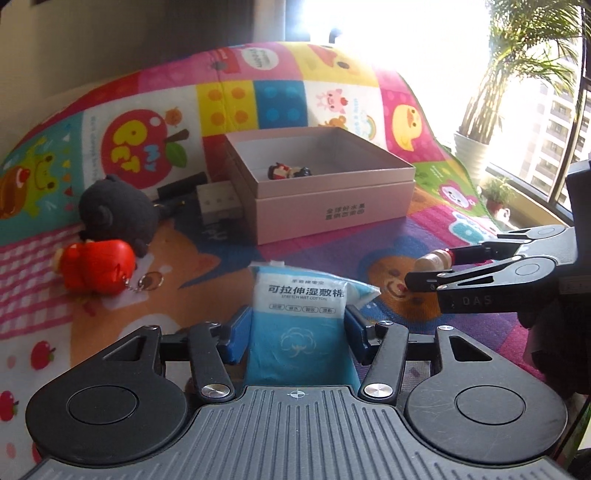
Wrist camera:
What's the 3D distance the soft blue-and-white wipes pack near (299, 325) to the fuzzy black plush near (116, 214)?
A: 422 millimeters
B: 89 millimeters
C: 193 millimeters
C: 193 millimeters
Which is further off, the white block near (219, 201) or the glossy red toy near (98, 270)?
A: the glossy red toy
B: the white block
B: the white block
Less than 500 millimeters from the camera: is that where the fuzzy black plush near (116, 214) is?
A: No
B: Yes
B: Yes
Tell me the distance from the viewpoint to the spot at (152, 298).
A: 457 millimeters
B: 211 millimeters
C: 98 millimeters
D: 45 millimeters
B: 211 millimeters
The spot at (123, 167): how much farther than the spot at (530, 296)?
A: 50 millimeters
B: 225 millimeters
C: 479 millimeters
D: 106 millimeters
B: 225 millimeters
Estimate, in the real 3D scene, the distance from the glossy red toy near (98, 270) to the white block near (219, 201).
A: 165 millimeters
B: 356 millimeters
A: 165 millimeters
